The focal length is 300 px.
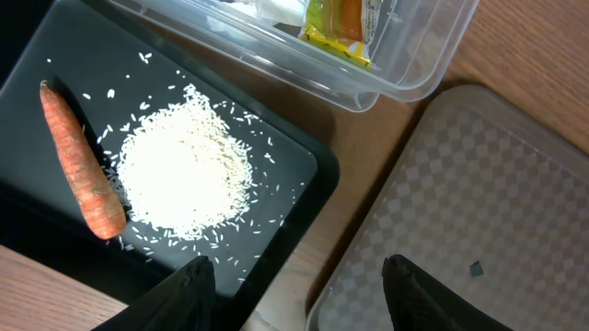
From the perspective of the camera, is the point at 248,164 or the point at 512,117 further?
the point at 512,117

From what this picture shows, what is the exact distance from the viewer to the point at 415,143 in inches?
11.02

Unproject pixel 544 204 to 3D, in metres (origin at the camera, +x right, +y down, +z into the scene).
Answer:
(0.256, 0.040, 0.306)

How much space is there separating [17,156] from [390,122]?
12.52 inches

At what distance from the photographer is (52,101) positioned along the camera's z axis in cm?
22.5

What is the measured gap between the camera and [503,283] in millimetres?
313

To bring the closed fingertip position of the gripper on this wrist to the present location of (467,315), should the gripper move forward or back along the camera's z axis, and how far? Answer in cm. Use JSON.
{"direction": "back", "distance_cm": 3.7}

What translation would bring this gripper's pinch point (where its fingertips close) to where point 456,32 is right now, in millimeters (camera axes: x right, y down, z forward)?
(90, -108, 70)

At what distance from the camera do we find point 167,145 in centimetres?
25.3

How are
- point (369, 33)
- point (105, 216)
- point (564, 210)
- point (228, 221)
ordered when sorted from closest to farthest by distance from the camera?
point (369, 33), point (105, 216), point (228, 221), point (564, 210)

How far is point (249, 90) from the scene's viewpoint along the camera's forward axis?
257 millimetres

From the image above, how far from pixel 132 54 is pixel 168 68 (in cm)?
3.0

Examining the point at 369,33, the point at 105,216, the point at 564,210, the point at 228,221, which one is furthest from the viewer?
the point at 564,210

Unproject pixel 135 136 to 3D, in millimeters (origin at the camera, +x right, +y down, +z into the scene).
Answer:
(-135, -25, 249)

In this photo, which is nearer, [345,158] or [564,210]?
[345,158]

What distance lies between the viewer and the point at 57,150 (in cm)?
22.8

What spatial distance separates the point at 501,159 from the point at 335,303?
21.7cm

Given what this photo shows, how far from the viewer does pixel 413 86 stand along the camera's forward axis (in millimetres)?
167

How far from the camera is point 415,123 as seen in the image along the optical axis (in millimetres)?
280

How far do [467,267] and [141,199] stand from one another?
32.2cm

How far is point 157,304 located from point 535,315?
412mm

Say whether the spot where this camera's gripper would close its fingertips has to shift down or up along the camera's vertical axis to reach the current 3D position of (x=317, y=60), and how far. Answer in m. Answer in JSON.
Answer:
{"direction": "up", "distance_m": 0.096}

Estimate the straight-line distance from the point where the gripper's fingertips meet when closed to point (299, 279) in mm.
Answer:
209

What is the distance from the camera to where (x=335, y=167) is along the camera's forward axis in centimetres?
24.1

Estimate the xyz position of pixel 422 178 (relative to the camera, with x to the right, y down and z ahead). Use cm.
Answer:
(12.1, 1.2, 28.6)

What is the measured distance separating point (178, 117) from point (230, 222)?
0.102 meters
